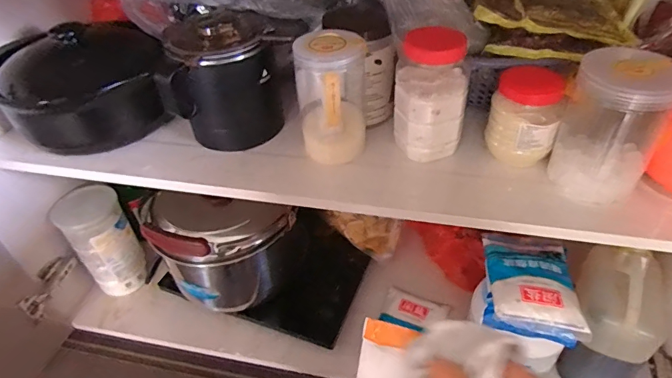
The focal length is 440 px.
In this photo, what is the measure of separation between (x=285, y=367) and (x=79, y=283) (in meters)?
0.414

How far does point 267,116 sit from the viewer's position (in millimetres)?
597

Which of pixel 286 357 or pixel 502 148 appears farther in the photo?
pixel 286 357

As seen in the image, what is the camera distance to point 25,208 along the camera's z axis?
0.731 meters

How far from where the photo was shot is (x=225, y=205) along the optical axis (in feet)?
2.263

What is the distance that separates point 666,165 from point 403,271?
466mm

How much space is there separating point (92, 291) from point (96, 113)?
1.435 ft

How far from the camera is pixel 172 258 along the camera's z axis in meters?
0.661

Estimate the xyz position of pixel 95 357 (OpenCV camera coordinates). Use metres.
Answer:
(-0.457, 0.319, 0.852)

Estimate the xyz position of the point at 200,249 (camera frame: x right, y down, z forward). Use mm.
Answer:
(-186, 83, 607)

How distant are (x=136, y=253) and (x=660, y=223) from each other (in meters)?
0.831

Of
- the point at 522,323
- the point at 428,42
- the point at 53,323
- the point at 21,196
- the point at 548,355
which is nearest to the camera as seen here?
the point at 428,42

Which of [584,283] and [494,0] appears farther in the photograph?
[584,283]

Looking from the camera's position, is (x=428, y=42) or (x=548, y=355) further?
(x=548, y=355)

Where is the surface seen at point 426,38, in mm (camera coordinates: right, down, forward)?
(106, -177, 502)

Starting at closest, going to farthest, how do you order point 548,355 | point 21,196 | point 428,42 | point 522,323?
point 428,42 < point 522,323 < point 548,355 < point 21,196

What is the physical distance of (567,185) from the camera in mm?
488

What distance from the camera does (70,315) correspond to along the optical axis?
82.0 centimetres

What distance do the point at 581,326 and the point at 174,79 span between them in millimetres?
579

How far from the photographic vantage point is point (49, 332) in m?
0.801

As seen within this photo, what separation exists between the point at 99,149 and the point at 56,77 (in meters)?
0.107

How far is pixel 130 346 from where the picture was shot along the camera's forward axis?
2.670 feet

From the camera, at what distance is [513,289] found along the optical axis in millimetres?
566
